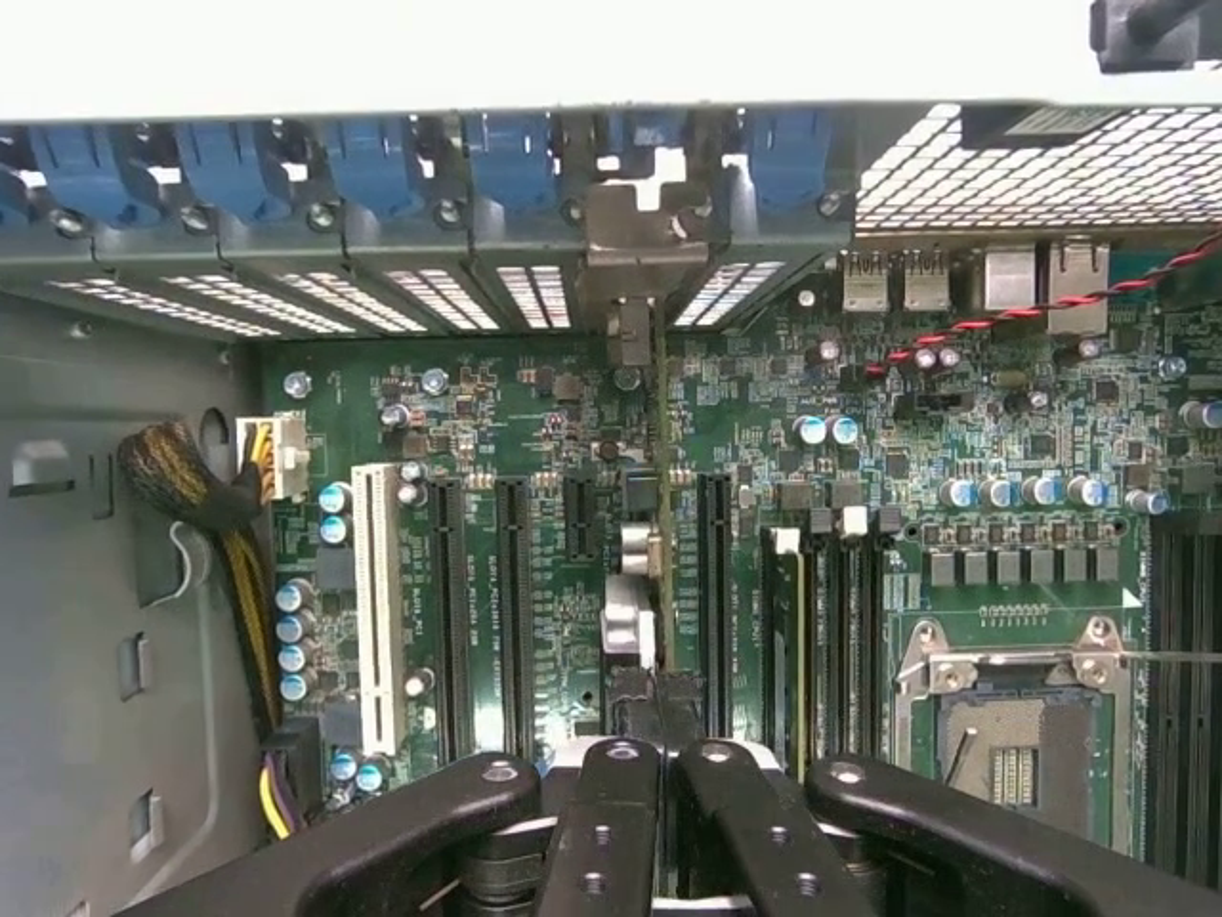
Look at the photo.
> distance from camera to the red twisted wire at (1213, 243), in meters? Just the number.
0.206
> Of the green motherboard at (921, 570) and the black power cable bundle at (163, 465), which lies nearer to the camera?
black power cable bundle
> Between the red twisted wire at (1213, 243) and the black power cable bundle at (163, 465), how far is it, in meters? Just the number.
0.275
